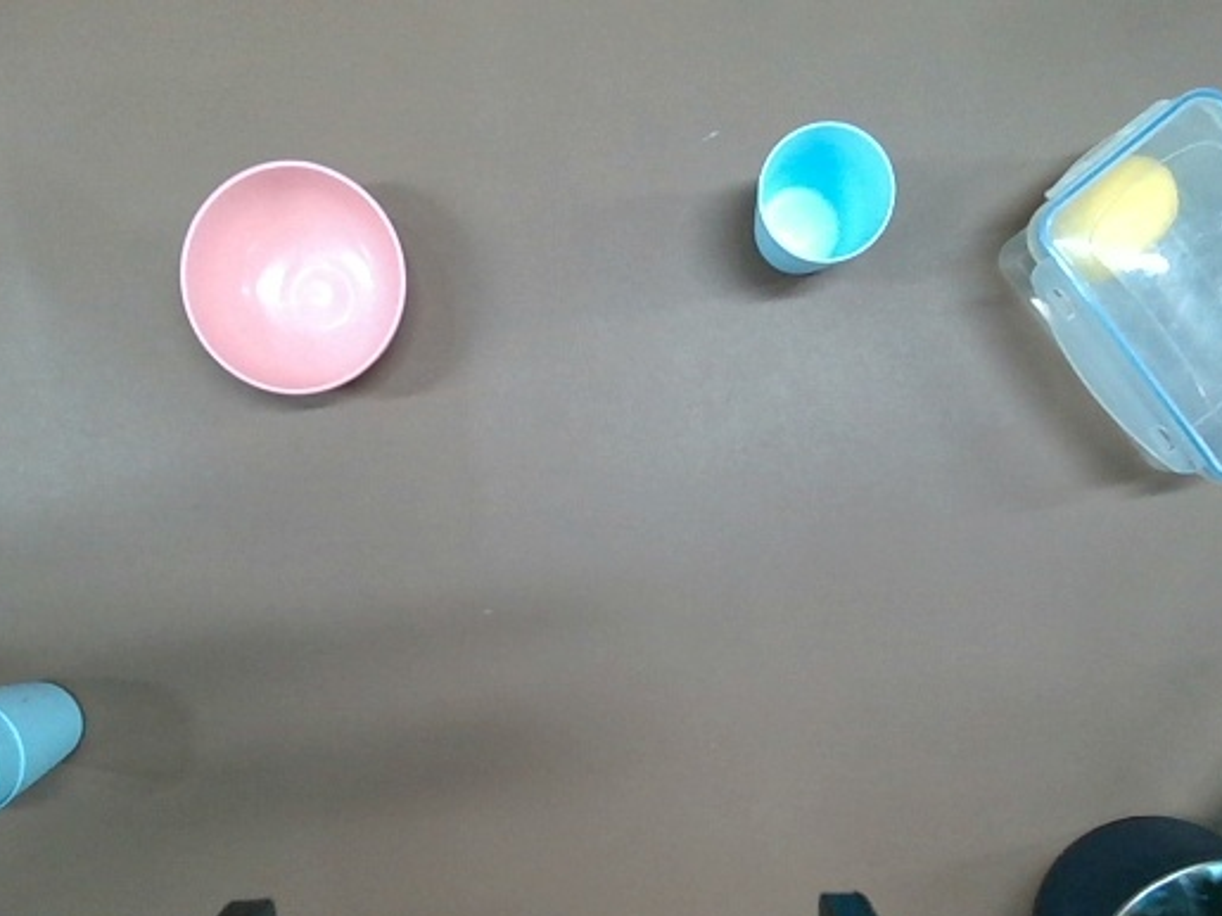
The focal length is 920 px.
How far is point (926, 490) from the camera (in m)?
0.60
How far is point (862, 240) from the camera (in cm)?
53.7
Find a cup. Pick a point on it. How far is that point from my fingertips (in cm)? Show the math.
Where the fingertips would meet: at (552, 907), depth ≈ 16.4 cm
Cup: at (826, 191), depth ≈ 57.1 cm
Ahead = object depth − fingertip depth = 57.1 − 16.4 = 40.7 cm
Right of the fingertips ≈ 14.4 cm
Down from the fingertips ≈ -29.8 cm
Total distance = √(ahead² + right² + down²) = √(40.7² + 14.4² + (-29.8)²) = 52.5 cm
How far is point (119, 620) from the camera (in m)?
0.62
